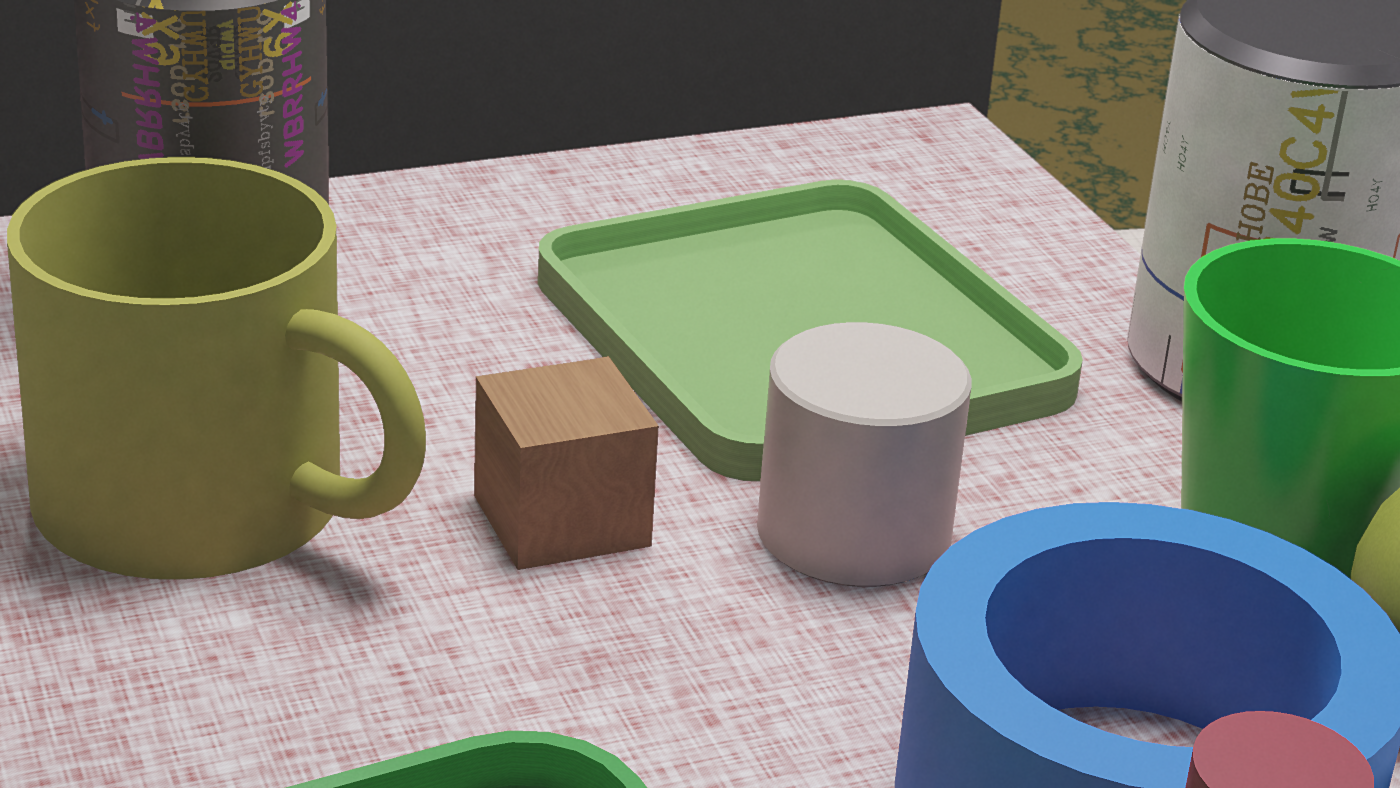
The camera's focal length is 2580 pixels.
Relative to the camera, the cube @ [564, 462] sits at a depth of 63.5 centimetres.
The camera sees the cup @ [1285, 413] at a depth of 61.4 centimetres.
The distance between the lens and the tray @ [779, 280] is 78.1 centimetres.
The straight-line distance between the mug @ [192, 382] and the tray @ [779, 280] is 22.8 centimetres.
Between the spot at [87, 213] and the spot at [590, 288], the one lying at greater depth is the spot at [590, 288].
